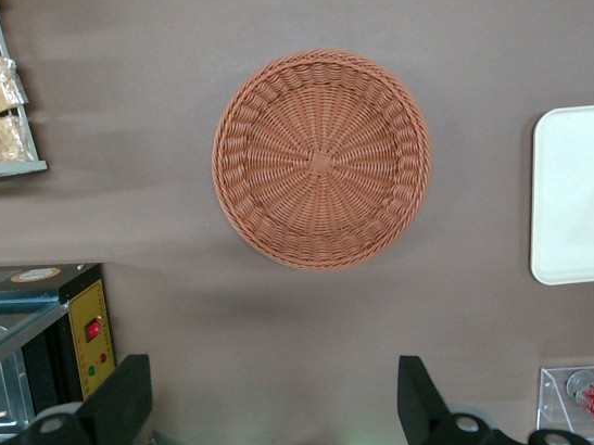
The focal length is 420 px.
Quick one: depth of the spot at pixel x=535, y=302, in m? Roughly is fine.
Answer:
0.65 metres
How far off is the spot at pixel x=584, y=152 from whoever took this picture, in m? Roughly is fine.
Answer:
0.60 metres
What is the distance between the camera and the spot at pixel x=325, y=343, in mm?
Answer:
676 millimetres
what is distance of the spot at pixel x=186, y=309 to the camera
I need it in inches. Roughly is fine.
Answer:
26 inches
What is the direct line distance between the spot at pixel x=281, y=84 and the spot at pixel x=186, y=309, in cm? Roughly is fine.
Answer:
37 centimetres
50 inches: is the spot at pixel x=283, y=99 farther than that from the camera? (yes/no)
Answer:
no
